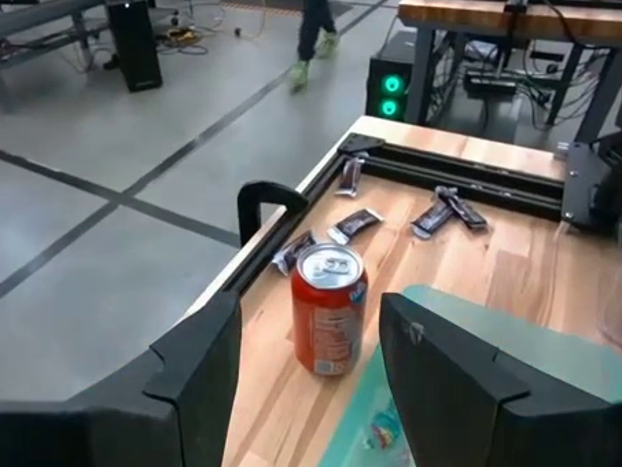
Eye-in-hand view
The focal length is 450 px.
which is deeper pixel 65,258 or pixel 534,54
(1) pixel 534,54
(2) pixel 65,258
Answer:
1
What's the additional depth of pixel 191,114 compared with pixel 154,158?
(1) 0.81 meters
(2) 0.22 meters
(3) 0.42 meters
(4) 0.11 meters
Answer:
3
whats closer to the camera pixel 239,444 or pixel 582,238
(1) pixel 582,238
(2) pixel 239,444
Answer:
2
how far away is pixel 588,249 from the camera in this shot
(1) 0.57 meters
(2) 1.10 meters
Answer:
1
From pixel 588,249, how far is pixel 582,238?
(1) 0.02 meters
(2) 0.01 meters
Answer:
1
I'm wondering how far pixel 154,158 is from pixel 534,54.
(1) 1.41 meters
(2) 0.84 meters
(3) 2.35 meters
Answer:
3
